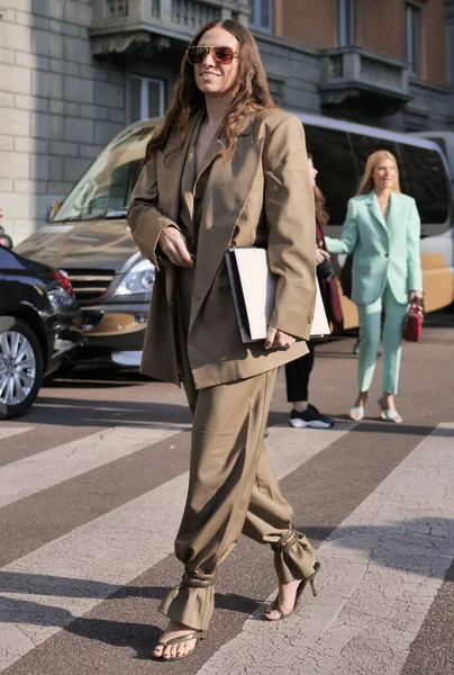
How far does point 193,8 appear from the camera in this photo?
850 inches

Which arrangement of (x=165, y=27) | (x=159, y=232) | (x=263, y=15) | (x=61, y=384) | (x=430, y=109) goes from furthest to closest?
(x=430, y=109), (x=263, y=15), (x=165, y=27), (x=61, y=384), (x=159, y=232)

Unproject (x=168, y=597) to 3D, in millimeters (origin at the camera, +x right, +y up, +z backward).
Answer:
(-178, -786, -3434)

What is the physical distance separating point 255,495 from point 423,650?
0.69 metres

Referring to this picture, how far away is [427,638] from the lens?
11.6ft

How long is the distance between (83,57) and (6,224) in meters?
3.51

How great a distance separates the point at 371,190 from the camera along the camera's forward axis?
7.99 meters

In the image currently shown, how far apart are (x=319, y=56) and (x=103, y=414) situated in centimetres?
2095

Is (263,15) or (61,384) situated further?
(263,15)

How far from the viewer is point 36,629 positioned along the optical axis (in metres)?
3.61

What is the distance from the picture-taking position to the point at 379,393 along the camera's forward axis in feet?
30.0

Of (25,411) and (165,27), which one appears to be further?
(165,27)

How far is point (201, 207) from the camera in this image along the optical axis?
3.47m

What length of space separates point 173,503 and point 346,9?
84.6 feet

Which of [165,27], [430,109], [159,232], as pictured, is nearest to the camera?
[159,232]

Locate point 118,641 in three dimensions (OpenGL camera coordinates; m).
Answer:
(-0.33, -0.94, -3.51)

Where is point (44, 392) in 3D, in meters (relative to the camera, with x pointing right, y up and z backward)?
(-1.51, -0.45, -9.39)

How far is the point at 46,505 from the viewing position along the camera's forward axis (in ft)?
17.4

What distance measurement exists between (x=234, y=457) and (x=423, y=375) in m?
7.08

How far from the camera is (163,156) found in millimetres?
3607

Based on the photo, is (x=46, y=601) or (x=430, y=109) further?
(x=430, y=109)

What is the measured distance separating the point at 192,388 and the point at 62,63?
17.3 metres

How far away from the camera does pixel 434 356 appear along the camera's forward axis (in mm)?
11914
